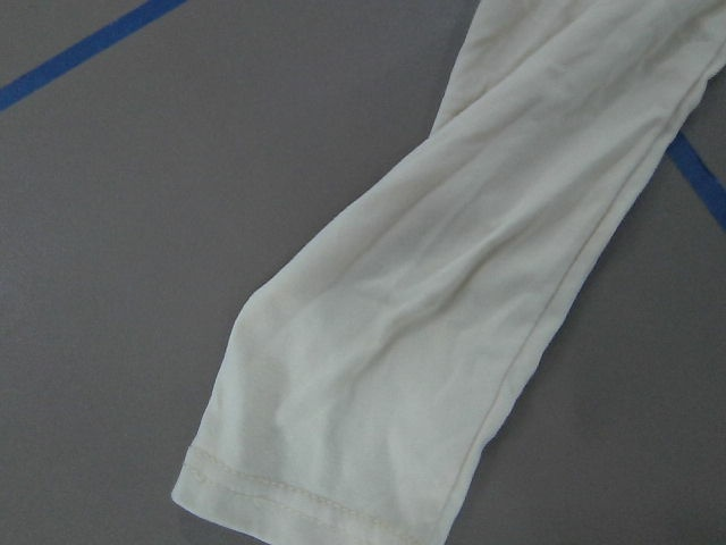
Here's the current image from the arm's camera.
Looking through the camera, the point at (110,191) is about 0.22 meters away.
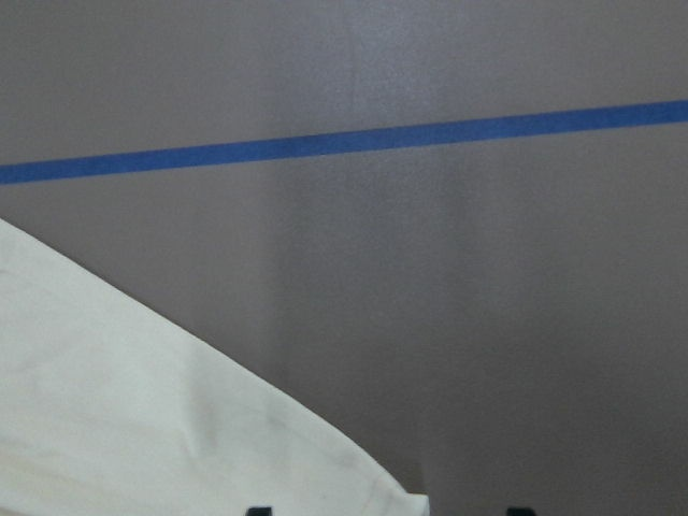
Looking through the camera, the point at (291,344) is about 0.21 meters away.
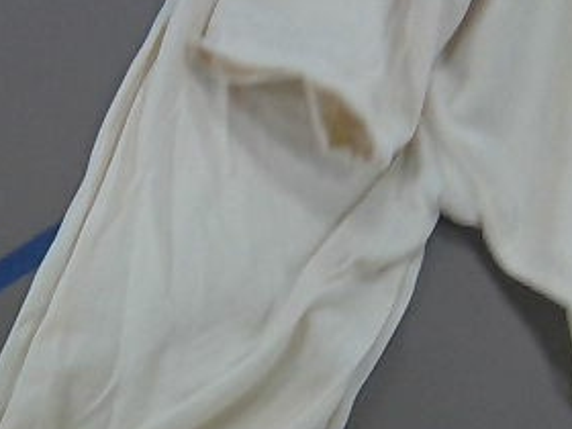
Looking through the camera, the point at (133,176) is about 0.34 meters away.
